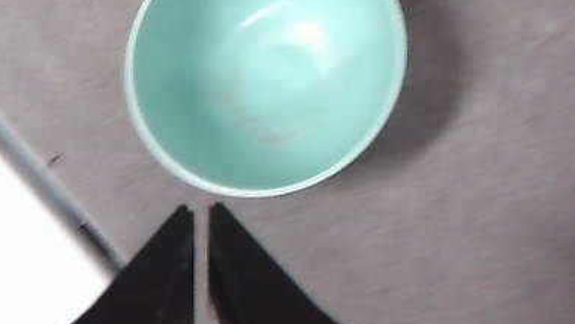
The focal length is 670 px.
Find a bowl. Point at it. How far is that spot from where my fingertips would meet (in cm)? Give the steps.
Where the fingertips would meet: pixel (203, 227), depth ≈ 12.3 cm
Bowl: pixel (265, 56), depth ≈ 33.9 cm
Ahead = object depth - fingertip depth = 33.9 - 12.3 = 21.6 cm
Right of the fingertips ≈ 3.3 cm
Down from the fingertips ≈ -3.4 cm
Distance = sqrt(ahead^2 + right^2 + down^2) = sqrt(21.6^2 + 3.3^2 + (-3.4)^2) = 22.1 cm
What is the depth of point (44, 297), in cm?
34.2
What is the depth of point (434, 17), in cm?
32.2
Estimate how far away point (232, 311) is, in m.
0.088
